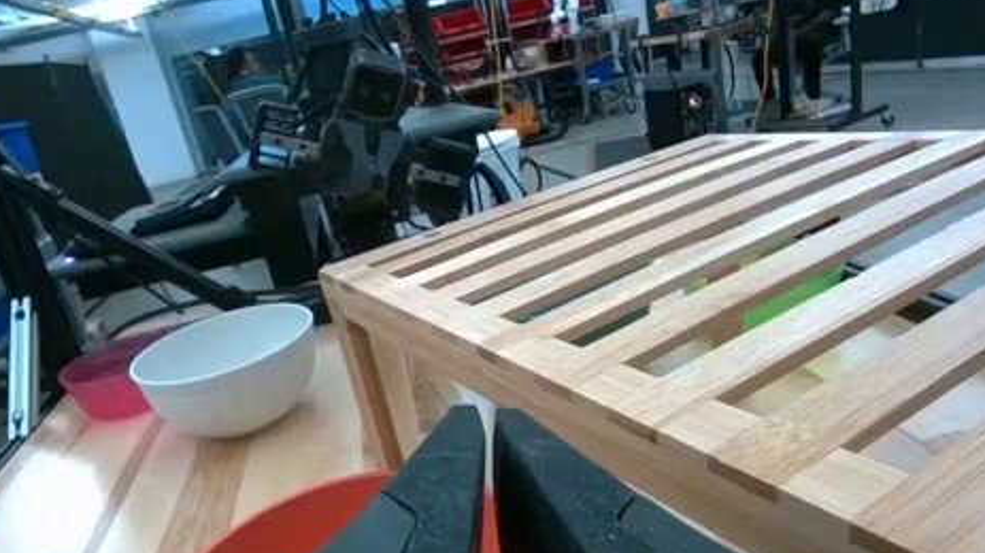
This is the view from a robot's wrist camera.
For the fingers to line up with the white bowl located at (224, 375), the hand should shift 16 cm left.
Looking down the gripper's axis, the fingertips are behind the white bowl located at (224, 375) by 38 cm.
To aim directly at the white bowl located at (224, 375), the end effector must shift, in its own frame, down.
